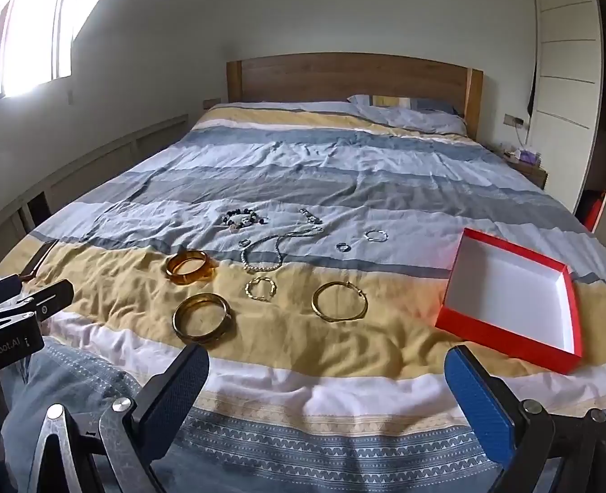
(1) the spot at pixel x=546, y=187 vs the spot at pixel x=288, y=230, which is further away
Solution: the spot at pixel x=546, y=187
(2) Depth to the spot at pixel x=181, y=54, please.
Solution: about 1.706 meters
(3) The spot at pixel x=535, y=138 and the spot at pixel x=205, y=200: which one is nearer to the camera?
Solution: the spot at pixel x=205, y=200
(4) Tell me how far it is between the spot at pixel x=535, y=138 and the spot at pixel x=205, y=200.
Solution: about 2.190 meters
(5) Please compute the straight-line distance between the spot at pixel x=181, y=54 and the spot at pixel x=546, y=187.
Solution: about 2.897 meters
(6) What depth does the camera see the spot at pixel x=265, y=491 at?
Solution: about 0.153 meters
